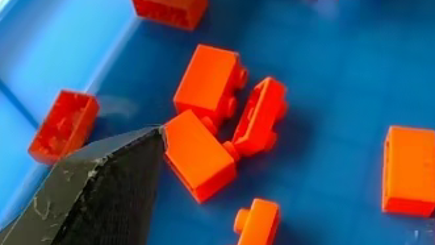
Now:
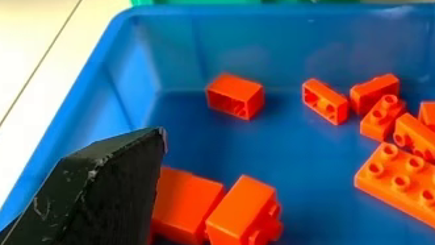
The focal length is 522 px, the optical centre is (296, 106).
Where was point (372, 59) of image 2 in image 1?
out of view
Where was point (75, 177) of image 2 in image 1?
on the gripper
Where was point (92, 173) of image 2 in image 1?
on the gripper
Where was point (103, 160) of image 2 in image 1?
on the gripper
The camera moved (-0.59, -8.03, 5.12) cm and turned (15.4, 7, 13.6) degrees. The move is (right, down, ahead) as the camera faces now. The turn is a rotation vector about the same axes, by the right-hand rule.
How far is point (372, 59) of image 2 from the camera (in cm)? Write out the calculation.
Match in image 1: out of view, so can't triangulate
Estimated depth ≈ 31.6 cm
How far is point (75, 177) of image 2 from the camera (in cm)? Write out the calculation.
Match in image 1: it moves with the camera, so can't triangulate
Estimated depth ≈ 6.9 cm
